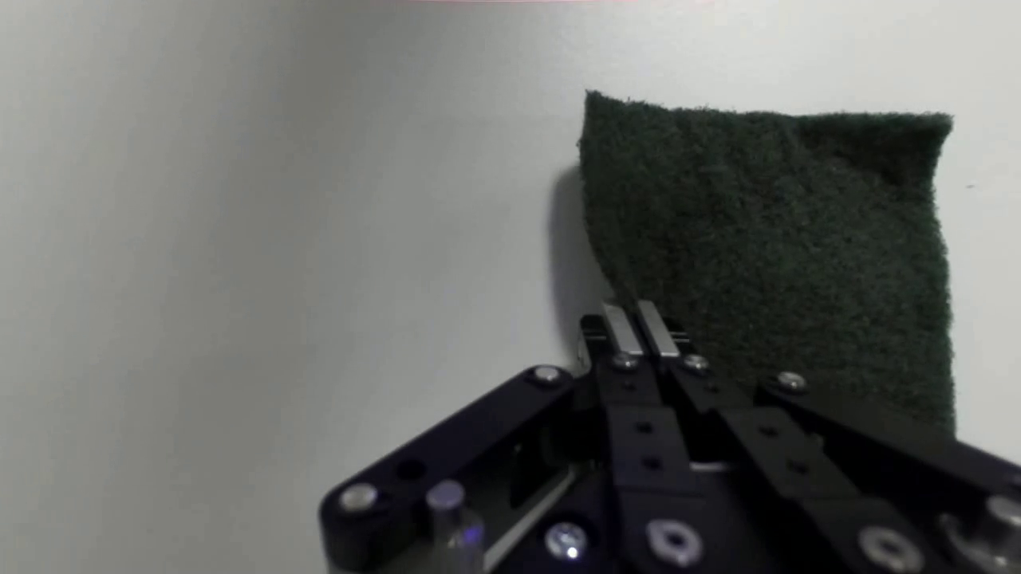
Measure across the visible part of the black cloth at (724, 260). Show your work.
Real size ≈ 11.4 cm
Endpoints: (594, 252), (949, 275)
Apparent size = √((949 − 594)² + (275 − 252)²) = 356 px
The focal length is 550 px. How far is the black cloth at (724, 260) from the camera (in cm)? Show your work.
Distance = focal length × real size / apparent size = 550 × 11.4 / 356 = 17.6 cm
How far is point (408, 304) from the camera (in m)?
0.17
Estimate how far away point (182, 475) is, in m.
0.17
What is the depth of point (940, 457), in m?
0.10
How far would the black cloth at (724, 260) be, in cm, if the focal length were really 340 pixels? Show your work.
Distance = focal length × real size / apparent size = 340 × 11.4 / 356 = 10.9 cm
